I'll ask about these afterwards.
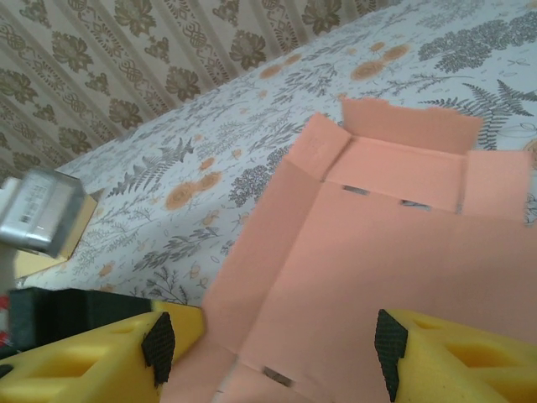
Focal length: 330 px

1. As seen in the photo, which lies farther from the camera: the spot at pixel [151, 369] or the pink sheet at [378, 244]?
pink sheet at [378, 244]
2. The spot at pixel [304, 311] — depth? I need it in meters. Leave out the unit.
0.215
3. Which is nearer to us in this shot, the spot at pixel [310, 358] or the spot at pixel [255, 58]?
spot at pixel [310, 358]
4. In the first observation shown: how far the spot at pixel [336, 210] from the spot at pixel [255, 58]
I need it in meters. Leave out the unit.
0.445
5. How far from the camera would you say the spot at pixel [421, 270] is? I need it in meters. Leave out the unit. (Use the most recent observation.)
0.207
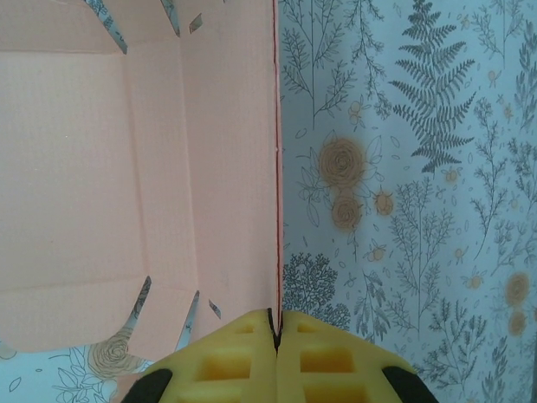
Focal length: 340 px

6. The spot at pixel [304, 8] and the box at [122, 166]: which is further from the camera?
spot at pixel [304, 8]
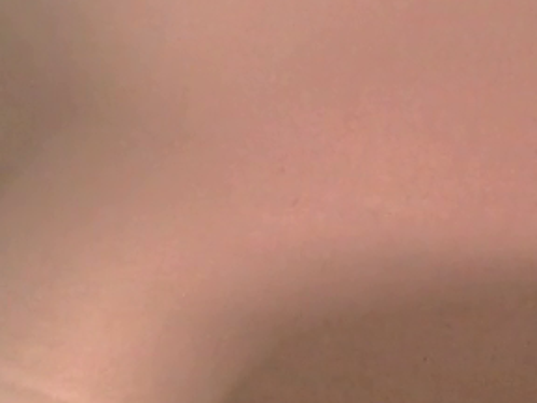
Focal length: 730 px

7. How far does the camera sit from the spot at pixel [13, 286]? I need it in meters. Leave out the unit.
0.135
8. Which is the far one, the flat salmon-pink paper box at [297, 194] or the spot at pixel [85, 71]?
spot at pixel [85, 71]
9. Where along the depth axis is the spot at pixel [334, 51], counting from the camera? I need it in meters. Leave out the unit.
0.118
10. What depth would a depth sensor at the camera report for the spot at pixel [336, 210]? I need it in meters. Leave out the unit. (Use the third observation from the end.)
0.254
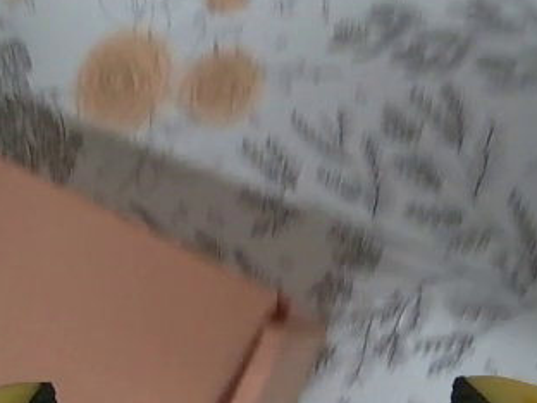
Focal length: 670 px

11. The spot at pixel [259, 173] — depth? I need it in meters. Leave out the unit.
0.230
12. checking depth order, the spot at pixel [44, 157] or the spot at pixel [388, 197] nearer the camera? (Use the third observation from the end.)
spot at pixel [44, 157]
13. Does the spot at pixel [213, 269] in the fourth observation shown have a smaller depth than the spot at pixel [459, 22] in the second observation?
Yes.
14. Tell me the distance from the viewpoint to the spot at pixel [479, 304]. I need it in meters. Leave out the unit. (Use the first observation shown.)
0.183
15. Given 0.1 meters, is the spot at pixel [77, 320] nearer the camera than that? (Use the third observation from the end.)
No.
